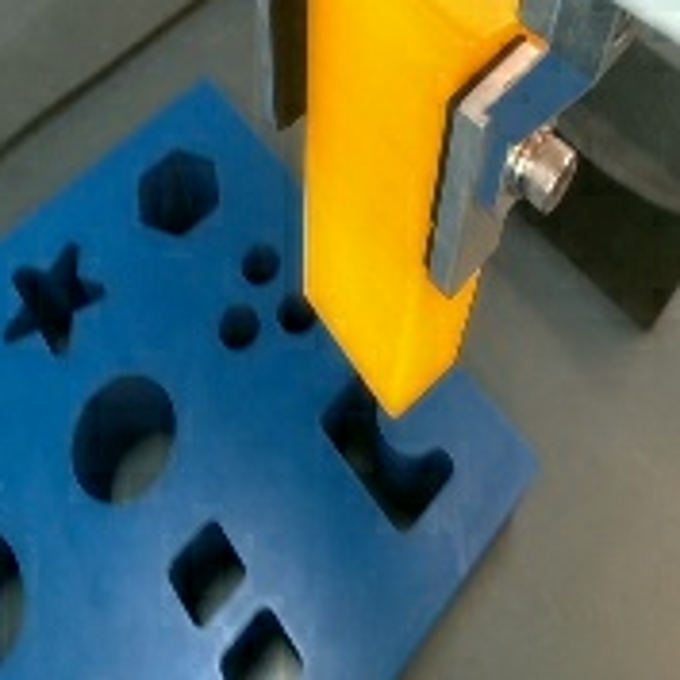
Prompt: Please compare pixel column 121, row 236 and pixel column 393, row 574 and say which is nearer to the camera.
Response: Pixel column 393, row 574.

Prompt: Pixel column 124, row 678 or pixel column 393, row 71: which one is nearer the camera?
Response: Pixel column 393, row 71.

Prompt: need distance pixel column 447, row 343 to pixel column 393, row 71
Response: 0.078 metres.

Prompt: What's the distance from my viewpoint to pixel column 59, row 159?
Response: 0.368 metres.

